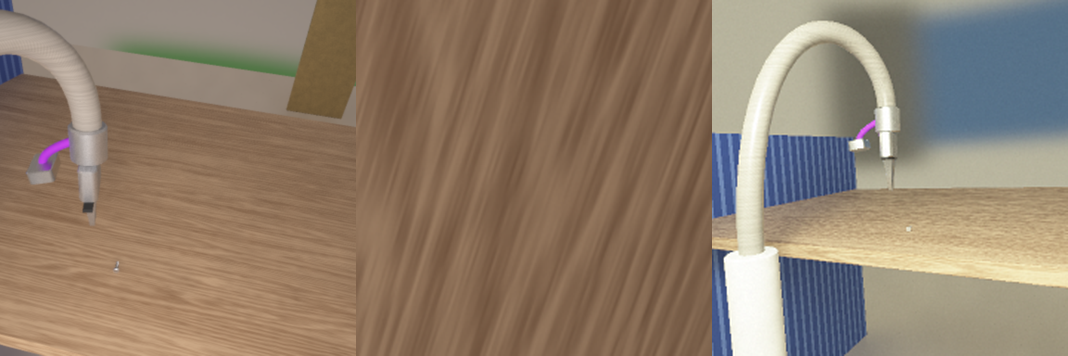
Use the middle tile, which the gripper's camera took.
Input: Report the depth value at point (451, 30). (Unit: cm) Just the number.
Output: 18.9
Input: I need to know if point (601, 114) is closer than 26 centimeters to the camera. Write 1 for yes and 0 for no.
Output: 1
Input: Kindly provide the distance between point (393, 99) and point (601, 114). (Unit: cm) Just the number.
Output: 6.0
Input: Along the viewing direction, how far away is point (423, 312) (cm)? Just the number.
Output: 19.6
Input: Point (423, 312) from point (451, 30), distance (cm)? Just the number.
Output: 8.3
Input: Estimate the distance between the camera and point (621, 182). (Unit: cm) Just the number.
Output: 19.5
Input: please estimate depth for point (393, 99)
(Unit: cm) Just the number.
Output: 19.0
